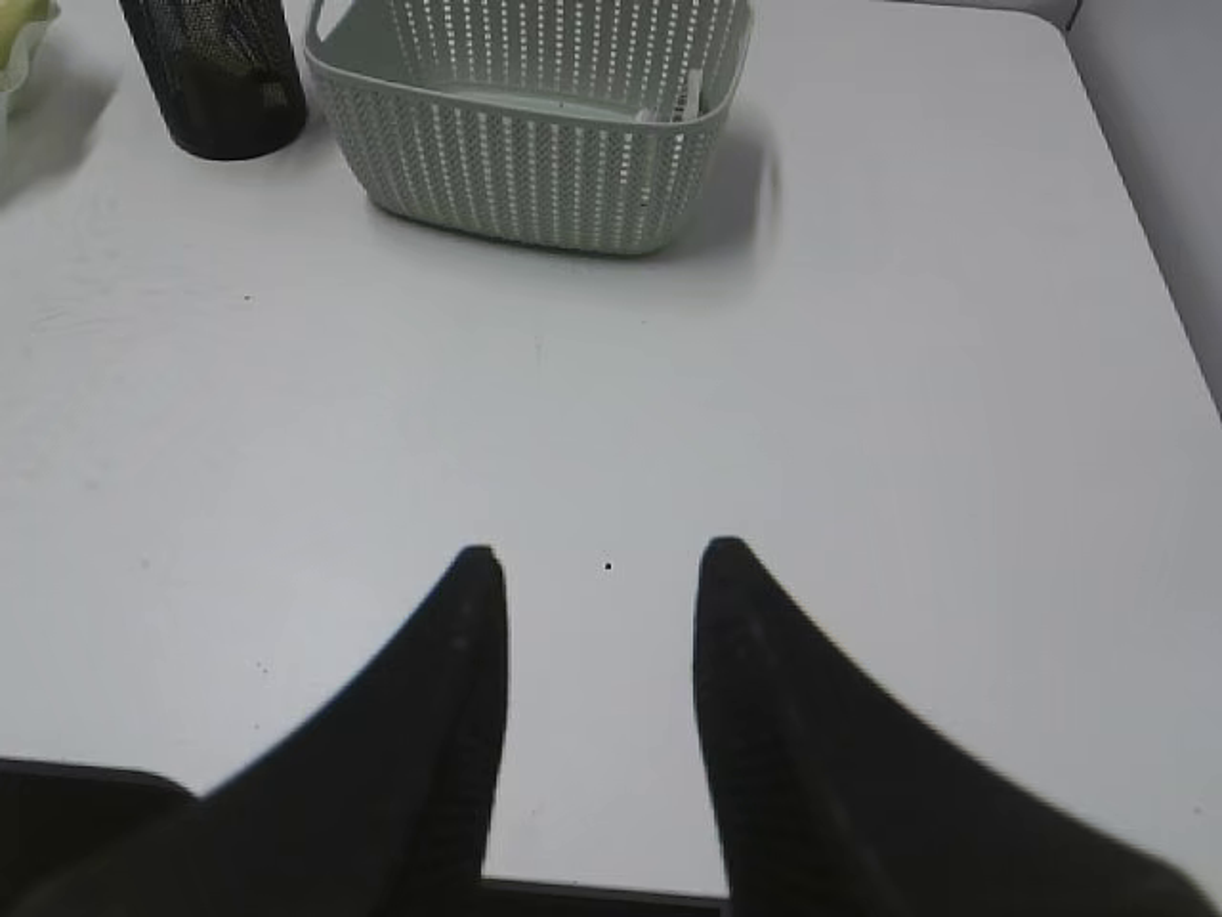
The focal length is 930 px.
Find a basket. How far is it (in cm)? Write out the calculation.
Location: (535, 125)
Endpoints: (333, 128), (722, 128)
Size in the image = 722 − 333 = 389 px
Real size ≈ 18.2 cm
Distance from the camera = focal length × real size / size in the image = 930 × 18.2 / 389 = 43.5 cm
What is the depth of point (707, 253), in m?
0.482
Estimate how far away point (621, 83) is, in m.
0.541
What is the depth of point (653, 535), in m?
0.378
